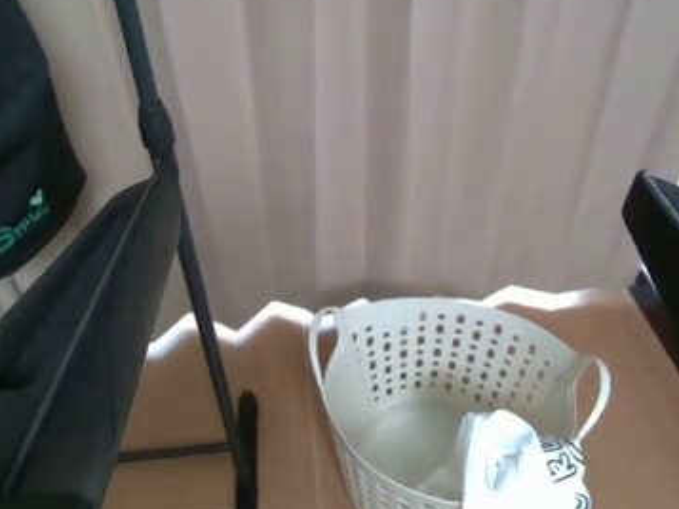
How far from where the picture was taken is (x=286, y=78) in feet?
3.434

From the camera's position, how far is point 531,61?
107.2cm

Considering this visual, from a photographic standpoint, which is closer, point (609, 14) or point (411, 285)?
point (609, 14)

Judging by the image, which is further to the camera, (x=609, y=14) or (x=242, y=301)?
(x=242, y=301)

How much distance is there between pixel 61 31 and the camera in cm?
96.0

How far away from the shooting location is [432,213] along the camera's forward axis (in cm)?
130.6

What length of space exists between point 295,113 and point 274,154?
3.92 inches

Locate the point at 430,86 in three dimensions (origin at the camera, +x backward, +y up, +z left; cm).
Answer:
(-108.7, 30.3, -16.5)

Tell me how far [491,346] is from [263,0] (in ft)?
2.438

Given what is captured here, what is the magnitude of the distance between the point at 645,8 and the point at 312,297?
2.949 feet

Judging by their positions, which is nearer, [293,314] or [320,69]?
[320,69]

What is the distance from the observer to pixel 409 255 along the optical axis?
138.5 centimetres

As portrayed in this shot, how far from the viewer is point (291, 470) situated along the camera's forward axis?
4.075 ft

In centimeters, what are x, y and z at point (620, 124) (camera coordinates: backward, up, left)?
(-120.0, 26.2, -56.7)

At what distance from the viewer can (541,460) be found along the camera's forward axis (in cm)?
84.1

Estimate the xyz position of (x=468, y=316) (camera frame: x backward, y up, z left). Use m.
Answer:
(-1.154, -0.115, -0.244)

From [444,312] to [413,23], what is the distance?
52.5cm

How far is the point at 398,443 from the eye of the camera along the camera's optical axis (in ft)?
4.105

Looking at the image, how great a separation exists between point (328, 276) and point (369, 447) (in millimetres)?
383

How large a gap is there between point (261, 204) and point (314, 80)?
0.293m

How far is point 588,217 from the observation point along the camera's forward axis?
1.370 m
